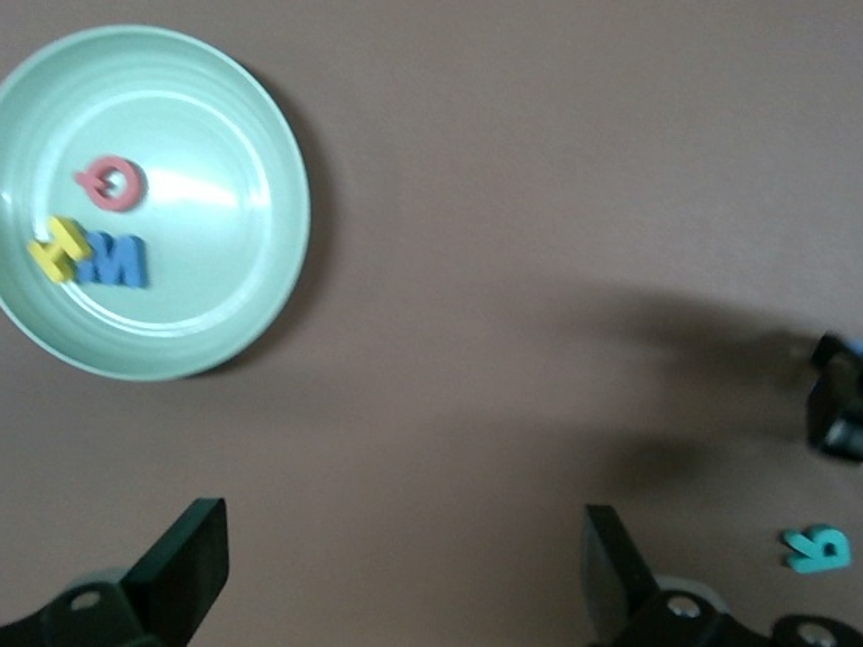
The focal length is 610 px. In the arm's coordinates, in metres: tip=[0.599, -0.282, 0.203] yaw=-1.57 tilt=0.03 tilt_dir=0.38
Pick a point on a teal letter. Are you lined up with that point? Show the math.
Teal letter: at (818, 549)
Where the gripper would land: (431, 387)
Error right in the image: about 0.237 m
Error up in the image: about -0.103 m
Image right, in the arm's axes = (cos(yaw), sin(yaw)) = (cos(-1.57), sin(-1.57)) = (0.001, -1.000)
Image up, in the arm's axes = (-sin(yaw), cos(yaw)) = (1.000, 0.001)
Move = error right * image right + error up * image up = 0.237 * (0.001, -1.000) + (-0.103) * (1.000, 0.001) = (-0.103, -0.237) m
New position = tip + move = (0.599, -0.282) + (-0.103, -0.237) = (0.496, -0.519) m
Length of the move = sqrt((-0.103)^2 + (-0.237)^2) = 0.258 m
Lined up (within 0.02 m)? 0.258 >= 0.02, so no
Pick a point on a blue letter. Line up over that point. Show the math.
Blue letter: at (112, 260)
Where the gripper would land: (431, 387)
Error right in the image: about -0.189 m
Error up in the image: about 0.081 m
Image right, in the arm's axes = (cos(yaw), sin(yaw)) = (cos(-1.57), sin(-1.57)) = (0.001, -1.000)
Image up, in the arm's axes = (-sin(yaw), cos(yaw)) = (1.000, 0.001)
Move = error right * image right + error up * image up = -0.189 * (0.001, -1.000) + 0.081 * (1.000, 0.001) = (0.081, 0.189) m
New position = tip + move = (0.599, -0.282) + (0.081, 0.189) = (0.680, -0.093) m
Length of the move = sqrt(0.081^2 + 0.189^2) = 0.206 m
Lined up already (within 0.02 m)? 0.206 >= 0.02, so no
